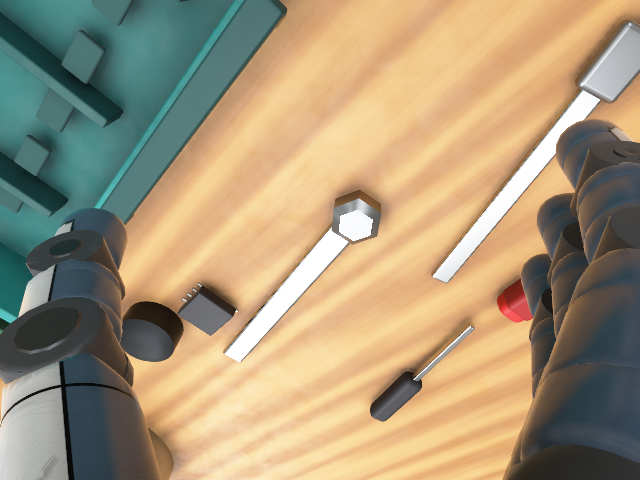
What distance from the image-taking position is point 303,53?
0.329m

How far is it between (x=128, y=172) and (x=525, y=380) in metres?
0.484

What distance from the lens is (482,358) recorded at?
0.489 meters

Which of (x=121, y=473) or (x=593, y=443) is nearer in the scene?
(x=593, y=443)

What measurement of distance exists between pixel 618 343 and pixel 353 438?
2.035 ft

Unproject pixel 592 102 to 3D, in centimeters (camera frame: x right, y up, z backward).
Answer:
(20.7, 10.4, -31.8)

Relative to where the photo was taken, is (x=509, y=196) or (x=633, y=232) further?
(x=509, y=196)

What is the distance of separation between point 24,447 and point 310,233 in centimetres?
35.8

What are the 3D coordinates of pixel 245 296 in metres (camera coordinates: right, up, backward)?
(-0.085, -0.064, -0.477)

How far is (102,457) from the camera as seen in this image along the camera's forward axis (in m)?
0.065

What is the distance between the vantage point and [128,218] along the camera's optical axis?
0.317 m

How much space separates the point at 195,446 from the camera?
666mm

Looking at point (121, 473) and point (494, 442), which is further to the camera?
point (494, 442)

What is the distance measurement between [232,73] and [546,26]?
22.8 centimetres

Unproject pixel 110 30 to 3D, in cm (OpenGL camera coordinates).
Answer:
(-16.0, 16.0, -32.1)

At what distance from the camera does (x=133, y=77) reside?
1.111 feet

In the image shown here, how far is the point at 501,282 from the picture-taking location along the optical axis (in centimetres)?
42.7

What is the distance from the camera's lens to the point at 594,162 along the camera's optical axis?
0.309 ft

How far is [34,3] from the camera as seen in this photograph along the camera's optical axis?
0.316 metres

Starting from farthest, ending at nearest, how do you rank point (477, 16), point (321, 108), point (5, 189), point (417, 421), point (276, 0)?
1. point (417, 421)
2. point (5, 189)
3. point (321, 108)
4. point (477, 16)
5. point (276, 0)

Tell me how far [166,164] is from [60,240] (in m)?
0.178

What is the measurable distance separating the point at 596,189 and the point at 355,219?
0.292 metres

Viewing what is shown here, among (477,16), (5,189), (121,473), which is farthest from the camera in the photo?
(5,189)
